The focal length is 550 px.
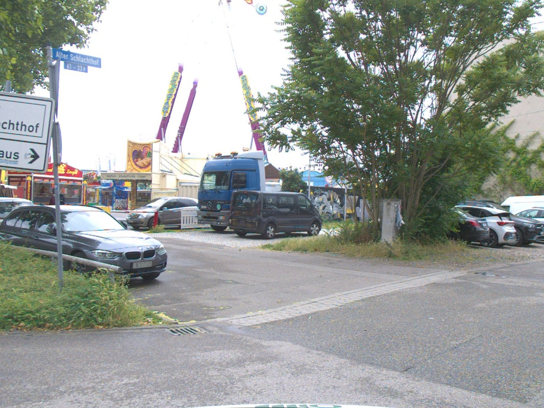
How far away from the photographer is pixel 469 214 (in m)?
18.7

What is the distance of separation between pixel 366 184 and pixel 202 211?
1117 centimetres

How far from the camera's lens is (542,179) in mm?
40468

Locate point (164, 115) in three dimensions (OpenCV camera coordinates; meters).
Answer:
(-13.92, -10.89, 71.00)

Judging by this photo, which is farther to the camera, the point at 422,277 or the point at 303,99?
the point at 303,99

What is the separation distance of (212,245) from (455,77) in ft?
31.7

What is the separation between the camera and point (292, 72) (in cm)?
1680

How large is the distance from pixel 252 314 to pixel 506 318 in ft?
12.0

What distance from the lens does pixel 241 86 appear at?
7043cm

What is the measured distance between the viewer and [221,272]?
488 inches

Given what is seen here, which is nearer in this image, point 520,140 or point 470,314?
point 470,314

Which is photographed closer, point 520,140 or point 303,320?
point 303,320

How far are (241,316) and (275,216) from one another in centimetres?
1507

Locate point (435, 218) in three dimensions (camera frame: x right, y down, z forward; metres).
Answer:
(5.37, 0.45, 18.12)

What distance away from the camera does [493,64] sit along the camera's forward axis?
14622 mm

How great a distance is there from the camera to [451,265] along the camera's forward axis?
46.4 feet

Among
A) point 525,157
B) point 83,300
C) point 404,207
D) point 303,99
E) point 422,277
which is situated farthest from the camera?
point 525,157

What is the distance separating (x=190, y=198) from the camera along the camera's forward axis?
29.0m

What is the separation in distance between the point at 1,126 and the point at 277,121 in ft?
33.9

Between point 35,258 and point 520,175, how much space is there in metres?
39.2

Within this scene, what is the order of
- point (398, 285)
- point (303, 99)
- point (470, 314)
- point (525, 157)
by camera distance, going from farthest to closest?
point (525, 157), point (303, 99), point (398, 285), point (470, 314)

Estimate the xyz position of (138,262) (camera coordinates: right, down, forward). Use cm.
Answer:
(-249, 104, 1024)

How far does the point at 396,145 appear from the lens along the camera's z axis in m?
18.3
